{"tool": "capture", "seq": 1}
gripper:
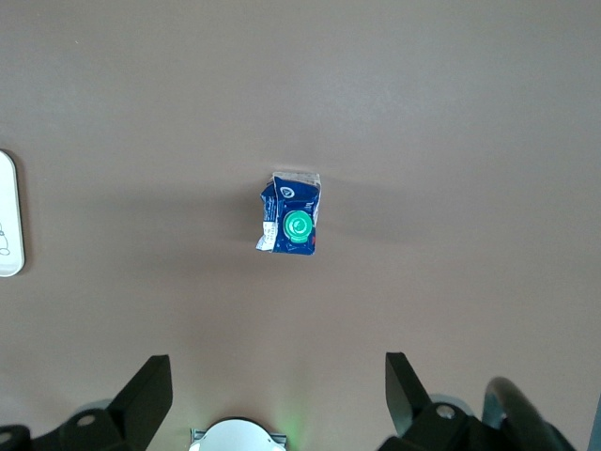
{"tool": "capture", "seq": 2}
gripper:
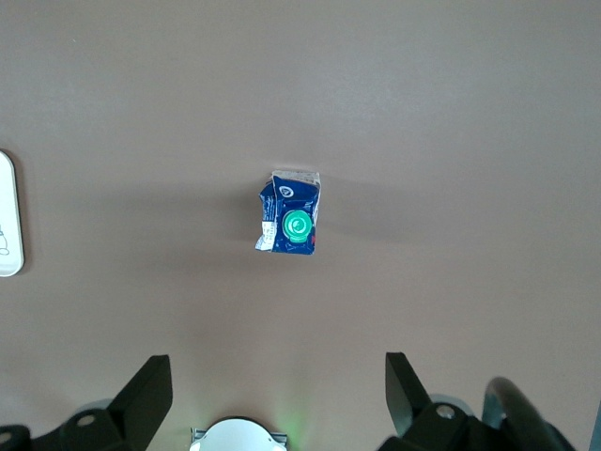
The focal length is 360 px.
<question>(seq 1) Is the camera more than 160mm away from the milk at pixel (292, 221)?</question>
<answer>Yes.</answer>
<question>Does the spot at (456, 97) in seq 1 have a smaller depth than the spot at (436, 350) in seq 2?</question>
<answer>Yes.</answer>
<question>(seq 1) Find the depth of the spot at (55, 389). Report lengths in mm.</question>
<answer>693</answer>
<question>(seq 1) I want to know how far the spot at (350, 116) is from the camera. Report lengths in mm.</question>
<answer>565</answer>
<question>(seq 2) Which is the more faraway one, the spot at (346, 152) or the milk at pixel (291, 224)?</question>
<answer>spot at (346, 152)</answer>
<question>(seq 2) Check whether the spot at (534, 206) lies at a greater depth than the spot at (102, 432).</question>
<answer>Yes.</answer>
